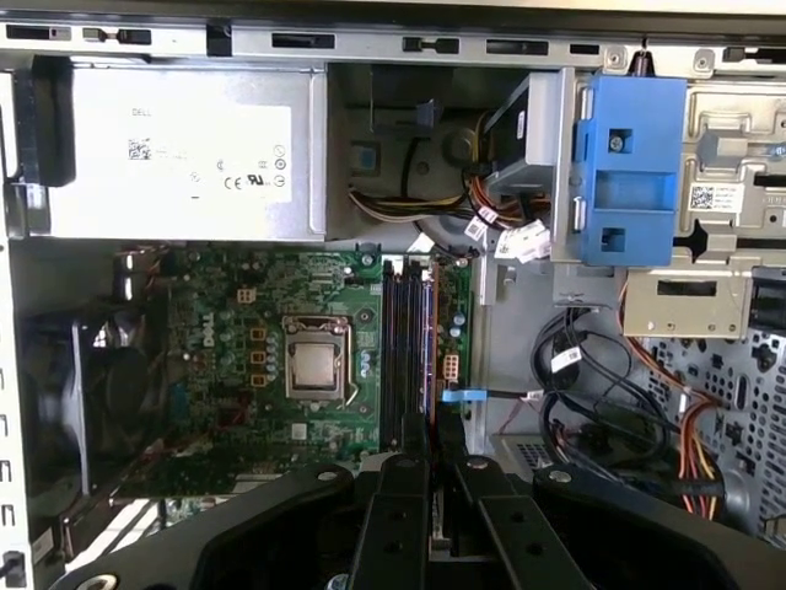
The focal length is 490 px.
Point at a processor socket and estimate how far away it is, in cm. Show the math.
Location: (315, 338)
Edge pixels: (316, 316), (316, 400)
Apparent size = 400 - 316 = 84 px
True size ≈ 6.6 cm
Distance = focal length × true size / apparent size = 490 × 6.6 / 84 = 38.5 cm
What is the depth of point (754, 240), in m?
0.226
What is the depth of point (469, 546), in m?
0.103
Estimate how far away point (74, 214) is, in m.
0.225
